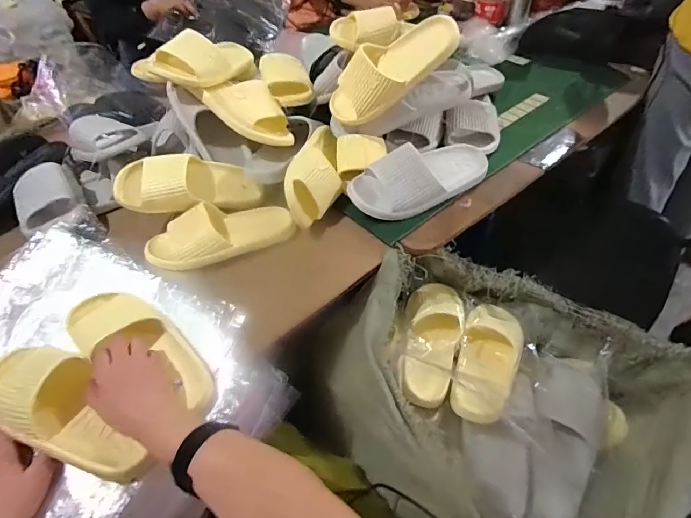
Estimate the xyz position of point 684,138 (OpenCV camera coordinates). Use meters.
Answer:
(0.874, -0.310, 1.032)

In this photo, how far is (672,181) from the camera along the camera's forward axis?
110.7 cm

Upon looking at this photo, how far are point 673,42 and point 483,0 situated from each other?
1.883 feet

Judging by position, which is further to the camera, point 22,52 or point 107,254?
point 22,52

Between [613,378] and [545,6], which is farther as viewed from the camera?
[545,6]

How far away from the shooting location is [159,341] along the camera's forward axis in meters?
0.56

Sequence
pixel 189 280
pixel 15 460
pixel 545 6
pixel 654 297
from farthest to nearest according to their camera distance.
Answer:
pixel 545 6
pixel 654 297
pixel 189 280
pixel 15 460

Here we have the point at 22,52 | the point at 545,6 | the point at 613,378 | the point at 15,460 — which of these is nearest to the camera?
the point at 15,460

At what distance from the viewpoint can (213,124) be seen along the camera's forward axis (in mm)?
796

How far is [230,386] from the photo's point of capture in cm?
54.5

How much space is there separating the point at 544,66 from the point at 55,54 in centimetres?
242.7

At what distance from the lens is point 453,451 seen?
667 millimetres

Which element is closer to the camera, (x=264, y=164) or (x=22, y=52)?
(x=264, y=164)

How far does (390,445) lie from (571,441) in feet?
1.00

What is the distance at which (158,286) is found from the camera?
0.63m

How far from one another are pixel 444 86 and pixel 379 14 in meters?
0.19

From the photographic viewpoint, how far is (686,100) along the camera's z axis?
975mm

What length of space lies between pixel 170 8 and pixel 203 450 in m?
1.22

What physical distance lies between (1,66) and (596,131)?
2.68m

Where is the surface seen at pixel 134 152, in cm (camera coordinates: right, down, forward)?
(-45.2, -22.7, 85.5)

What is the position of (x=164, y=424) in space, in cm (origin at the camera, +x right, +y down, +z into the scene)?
(-22.8, 20.9, 50.5)

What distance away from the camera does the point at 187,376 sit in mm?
540

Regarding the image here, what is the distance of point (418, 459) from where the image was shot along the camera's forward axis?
53.6cm
